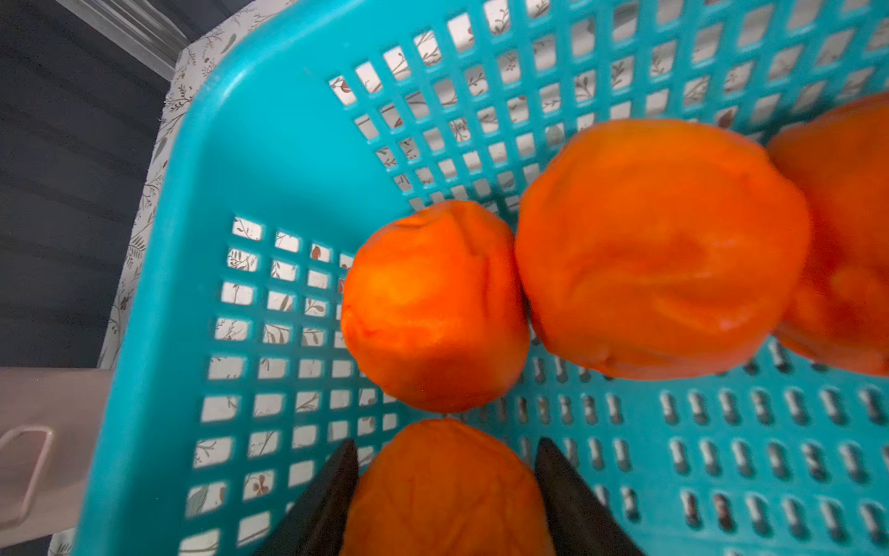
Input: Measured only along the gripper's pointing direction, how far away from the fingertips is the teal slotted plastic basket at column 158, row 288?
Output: Roughly 0.9 centimeters
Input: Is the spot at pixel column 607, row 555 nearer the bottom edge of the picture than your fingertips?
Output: Yes
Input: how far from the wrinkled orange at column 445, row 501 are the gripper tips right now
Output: Roughly 2.7 centimeters
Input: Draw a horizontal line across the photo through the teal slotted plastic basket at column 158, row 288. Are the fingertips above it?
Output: No
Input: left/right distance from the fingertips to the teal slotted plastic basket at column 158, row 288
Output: 7.5 centimeters to the left
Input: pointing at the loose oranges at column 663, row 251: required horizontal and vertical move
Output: 4.7 centimeters to the right; 6.3 centimeters up
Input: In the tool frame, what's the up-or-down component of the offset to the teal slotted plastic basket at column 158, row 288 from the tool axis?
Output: 4.9 centimeters up
